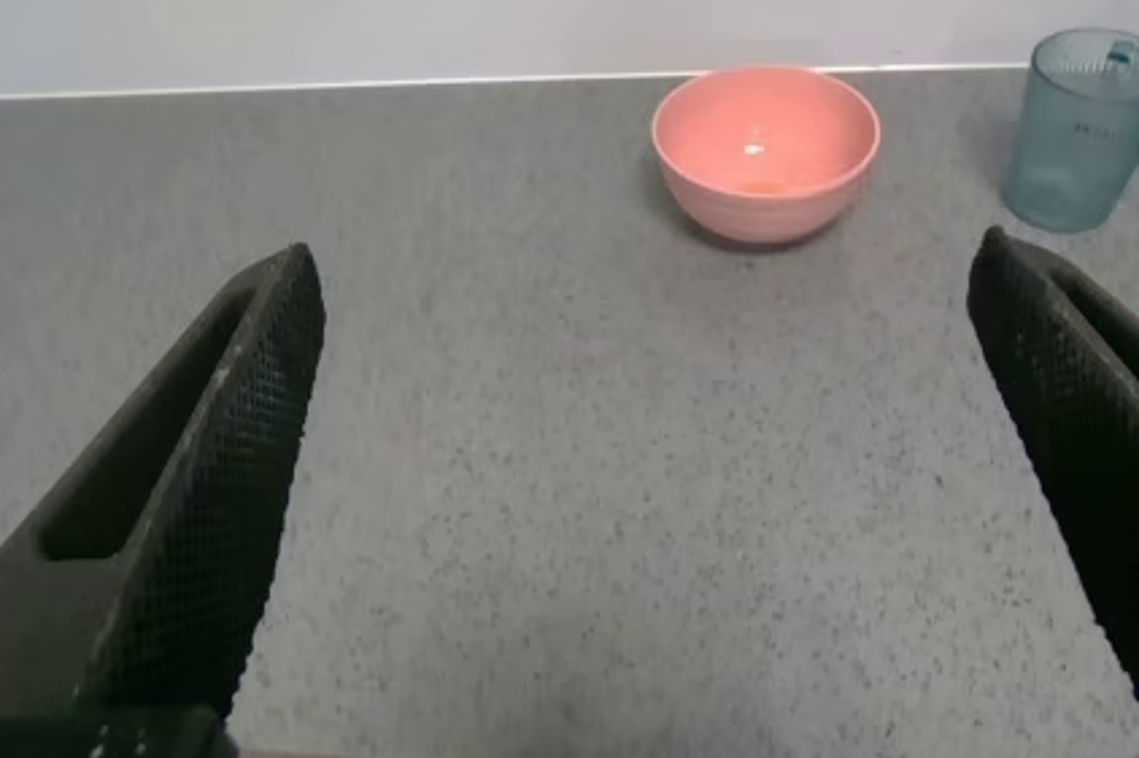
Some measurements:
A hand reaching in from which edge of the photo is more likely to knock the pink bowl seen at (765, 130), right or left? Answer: Right.
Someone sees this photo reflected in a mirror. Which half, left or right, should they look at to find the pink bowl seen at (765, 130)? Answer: Left.
